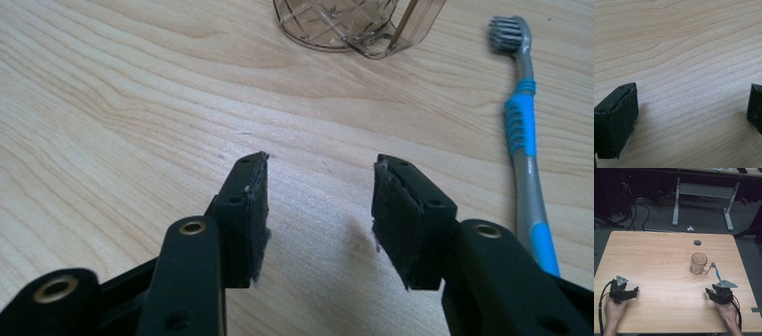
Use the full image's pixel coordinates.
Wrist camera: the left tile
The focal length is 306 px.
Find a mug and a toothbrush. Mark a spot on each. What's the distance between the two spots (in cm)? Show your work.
Mug: at (350, 24), depth ≈ 15.4 cm
Toothbrush: at (523, 132), depth ≈ 13.0 cm
Offset in the image plane ≈ 9.1 cm
Depth offset = 15.4 - 13.0 = 2.4 cm
Total distance = √(offset in the image plane² + depth offset²) = √(9.1² + 2.4²) = 9.4 cm
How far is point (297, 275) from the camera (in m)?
0.108
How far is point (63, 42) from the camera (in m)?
0.170
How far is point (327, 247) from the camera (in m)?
0.114
